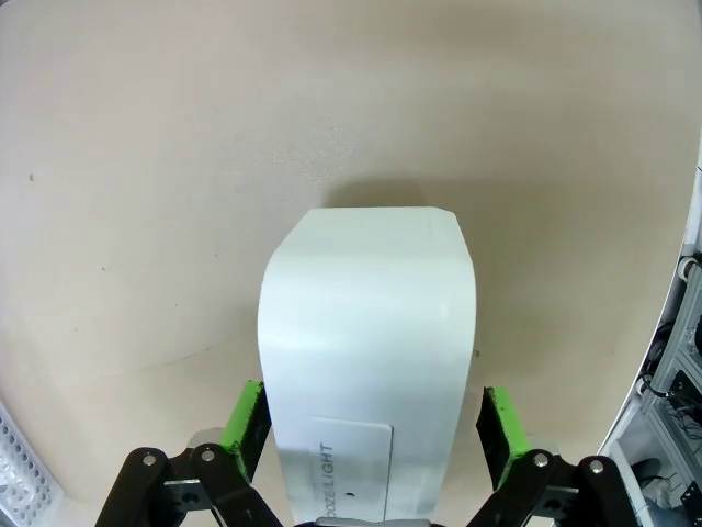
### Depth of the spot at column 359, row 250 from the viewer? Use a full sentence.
In camera coordinates, the spot at column 359, row 250 has a depth of 96 mm.

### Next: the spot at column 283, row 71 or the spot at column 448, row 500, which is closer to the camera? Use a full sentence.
Of the spot at column 283, row 71 and the spot at column 448, row 500, the camera is closer to the spot at column 283, row 71.

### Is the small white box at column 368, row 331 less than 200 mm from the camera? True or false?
True.

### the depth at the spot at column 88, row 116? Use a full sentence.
The camera depth at the spot at column 88, row 116 is 134 mm.

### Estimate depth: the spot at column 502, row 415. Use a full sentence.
In this image, the depth of the spot at column 502, row 415 is roughly 124 mm.

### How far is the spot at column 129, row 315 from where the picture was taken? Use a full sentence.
Relative to the camera, the spot at column 129, row 315 sits at a depth of 175 mm.

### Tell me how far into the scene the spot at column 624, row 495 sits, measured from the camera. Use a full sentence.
The distance from the camera to the spot at column 624, row 495 is 75 mm.

